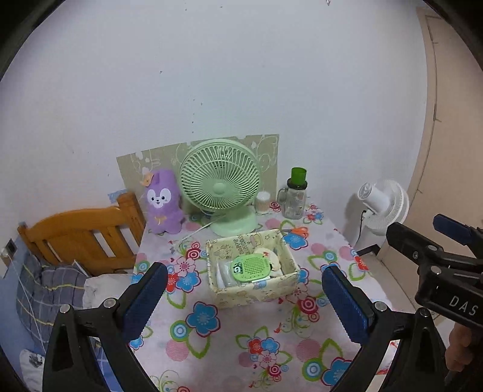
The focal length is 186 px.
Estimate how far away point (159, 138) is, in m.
0.540
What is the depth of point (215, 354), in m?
0.309
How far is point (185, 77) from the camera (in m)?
0.443
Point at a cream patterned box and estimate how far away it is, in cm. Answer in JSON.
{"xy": [256, 290], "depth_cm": 37.1}
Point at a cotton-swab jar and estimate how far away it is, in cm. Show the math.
Location: (262, 202)
Edge pixels: (261, 214), (263, 190)
Size in the image = sqrt((263 - 261)^2 + (214 - 190)^2) = 24 px
Real size: about 9.2 cm
Distance = focal length * real size / size in the image = 186 * 9.2 / 24 = 71.3 cm
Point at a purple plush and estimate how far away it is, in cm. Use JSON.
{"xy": [161, 202], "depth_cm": 57.8}
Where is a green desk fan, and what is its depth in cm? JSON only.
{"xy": [221, 187], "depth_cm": 45.0}
